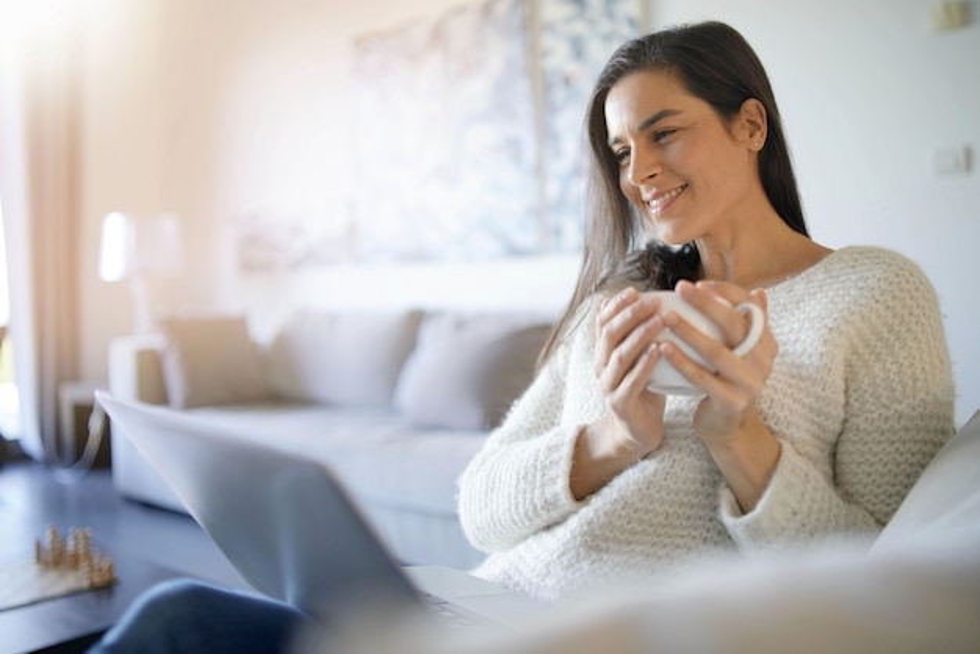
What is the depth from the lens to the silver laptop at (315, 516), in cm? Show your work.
Edges: (98, 391), (464, 625)
Actual span across the line of sight ~ 33.4 cm
Apparent span = sqrt((464 - 98)**2 + (625 - 391)**2) = 434 px
Focal length ~ 900 px
Distance from the camera = focal length * actual span / apparent span = 900 * 33.4 / 434 = 69.3 cm
